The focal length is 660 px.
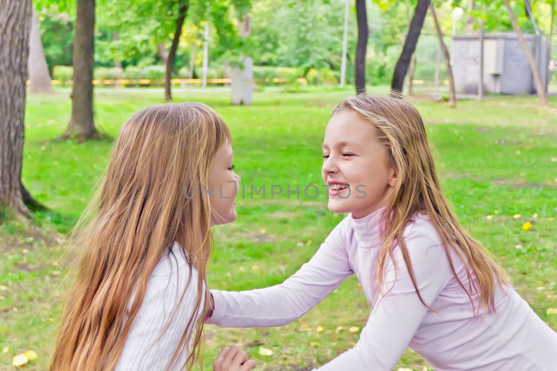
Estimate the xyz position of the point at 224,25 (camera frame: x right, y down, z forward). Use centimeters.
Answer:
(-160, -469, 1949)

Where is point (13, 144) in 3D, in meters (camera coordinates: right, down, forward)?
(-2.43, -0.37, 6.06)

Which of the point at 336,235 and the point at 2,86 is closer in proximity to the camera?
the point at 336,235

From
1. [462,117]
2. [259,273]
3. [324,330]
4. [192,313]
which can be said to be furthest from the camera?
[462,117]

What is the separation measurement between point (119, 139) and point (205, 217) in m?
0.36

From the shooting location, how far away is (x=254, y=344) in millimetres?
4239

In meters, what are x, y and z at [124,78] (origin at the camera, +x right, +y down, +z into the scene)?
(-8.25, -5.70, 35.42)

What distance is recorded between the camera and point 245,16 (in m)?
38.7

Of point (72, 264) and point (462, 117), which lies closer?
point (72, 264)

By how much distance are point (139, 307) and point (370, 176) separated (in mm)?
798

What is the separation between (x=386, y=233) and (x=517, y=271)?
373 centimetres

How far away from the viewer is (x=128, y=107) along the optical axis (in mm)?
19798

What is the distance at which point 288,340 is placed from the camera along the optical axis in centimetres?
429

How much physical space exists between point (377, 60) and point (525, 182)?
3413cm

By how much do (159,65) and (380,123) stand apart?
130 feet

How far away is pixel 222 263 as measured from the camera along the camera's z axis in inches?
233

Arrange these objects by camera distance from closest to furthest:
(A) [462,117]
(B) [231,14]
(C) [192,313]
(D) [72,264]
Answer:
(C) [192,313]
(D) [72,264]
(A) [462,117]
(B) [231,14]

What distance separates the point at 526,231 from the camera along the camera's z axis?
645 centimetres

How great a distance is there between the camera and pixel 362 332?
189 centimetres

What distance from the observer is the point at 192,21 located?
18530 millimetres

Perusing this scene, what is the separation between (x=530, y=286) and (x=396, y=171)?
134 inches

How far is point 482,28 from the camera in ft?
67.0
